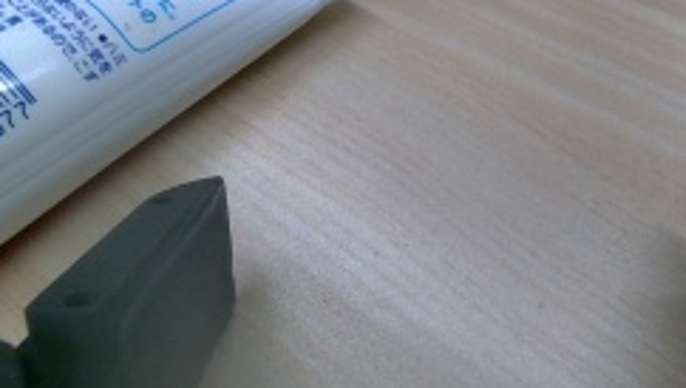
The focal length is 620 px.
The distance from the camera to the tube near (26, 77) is 10 cm.
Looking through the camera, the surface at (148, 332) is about 7 cm away.
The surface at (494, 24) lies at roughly 13 cm from the camera.
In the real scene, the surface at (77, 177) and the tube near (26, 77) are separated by 2 cm, point to point.
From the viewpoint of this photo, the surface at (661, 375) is 9 cm away.
